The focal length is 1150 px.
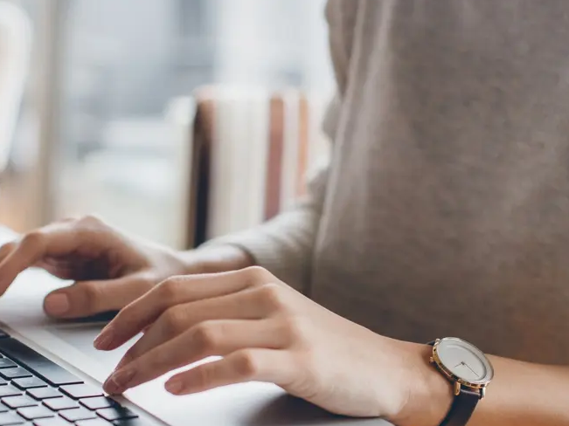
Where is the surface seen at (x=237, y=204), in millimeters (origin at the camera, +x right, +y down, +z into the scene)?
(-65, -11, 1582)

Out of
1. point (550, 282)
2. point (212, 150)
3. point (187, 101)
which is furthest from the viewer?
point (187, 101)

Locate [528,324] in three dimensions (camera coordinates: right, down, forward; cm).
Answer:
(20, 9, 94)

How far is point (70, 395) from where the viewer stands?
23.3 inches

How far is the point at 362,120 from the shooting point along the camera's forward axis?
109cm

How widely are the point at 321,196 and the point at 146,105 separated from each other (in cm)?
256

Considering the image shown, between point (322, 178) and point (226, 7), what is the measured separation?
239 cm

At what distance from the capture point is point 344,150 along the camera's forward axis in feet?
3.65

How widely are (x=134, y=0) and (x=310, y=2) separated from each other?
1.94ft

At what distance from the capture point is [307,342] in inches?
23.3

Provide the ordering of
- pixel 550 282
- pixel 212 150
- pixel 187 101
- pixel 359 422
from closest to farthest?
1. pixel 359 422
2. pixel 550 282
3. pixel 212 150
4. pixel 187 101

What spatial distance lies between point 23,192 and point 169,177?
0.48 m

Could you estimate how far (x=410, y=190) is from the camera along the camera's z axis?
1025 mm

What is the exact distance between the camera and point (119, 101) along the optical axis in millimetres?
3678

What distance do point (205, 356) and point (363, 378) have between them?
0.28 ft

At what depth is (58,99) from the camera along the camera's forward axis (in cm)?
357

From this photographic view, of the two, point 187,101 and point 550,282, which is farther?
point 187,101

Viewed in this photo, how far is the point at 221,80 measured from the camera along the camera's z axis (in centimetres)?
356

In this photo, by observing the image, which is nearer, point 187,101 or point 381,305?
point 381,305

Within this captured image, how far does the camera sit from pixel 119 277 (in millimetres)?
895

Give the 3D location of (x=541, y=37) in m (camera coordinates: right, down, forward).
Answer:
(0.21, -0.15, 0.96)

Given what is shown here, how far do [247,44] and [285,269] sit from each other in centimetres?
247
